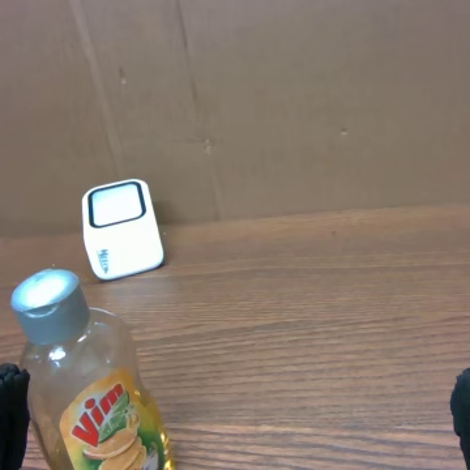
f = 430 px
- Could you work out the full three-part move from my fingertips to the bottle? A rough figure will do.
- It's 8 centimeters to the left, 10 centimeters down and 8 centimeters forward.
